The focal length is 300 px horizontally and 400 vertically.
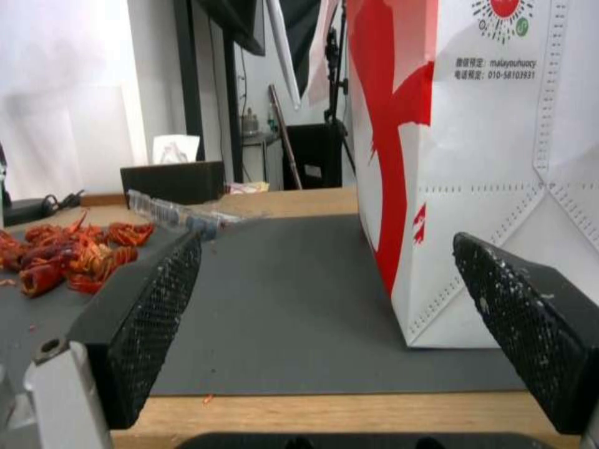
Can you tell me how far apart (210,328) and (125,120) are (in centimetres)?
68.3

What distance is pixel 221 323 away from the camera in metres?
0.29

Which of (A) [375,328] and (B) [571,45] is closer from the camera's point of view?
(B) [571,45]

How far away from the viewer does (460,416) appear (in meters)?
0.18

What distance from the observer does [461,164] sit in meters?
0.21

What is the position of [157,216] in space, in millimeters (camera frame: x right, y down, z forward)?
(-254, -9, 528)

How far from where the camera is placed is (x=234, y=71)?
1382 mm

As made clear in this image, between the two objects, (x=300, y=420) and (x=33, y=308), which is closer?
(x=300, y=420)

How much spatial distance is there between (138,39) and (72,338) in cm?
93.3

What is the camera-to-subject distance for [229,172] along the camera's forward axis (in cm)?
141.3

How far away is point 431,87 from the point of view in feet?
0.66

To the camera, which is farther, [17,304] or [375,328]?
[17,304]

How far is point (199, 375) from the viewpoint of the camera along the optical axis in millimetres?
231

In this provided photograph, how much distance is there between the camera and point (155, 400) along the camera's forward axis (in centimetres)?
21.2

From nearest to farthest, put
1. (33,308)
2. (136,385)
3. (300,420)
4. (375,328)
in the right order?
1. (136,385)
2. (300,420)
3. (375,328)
4. (33,308)

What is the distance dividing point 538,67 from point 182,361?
0.30m

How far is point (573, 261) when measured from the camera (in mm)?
213

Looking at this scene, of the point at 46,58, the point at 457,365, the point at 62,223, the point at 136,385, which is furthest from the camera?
the point at 46,58

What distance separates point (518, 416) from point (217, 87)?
50.07 inches

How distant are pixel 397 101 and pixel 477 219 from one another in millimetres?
89

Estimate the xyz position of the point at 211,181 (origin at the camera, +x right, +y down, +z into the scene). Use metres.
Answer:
(-0.227, -0.079, 0.755)

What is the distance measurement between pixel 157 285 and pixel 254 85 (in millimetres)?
2772

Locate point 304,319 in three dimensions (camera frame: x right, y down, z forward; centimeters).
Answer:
(0.2, 6.9, 28.6)
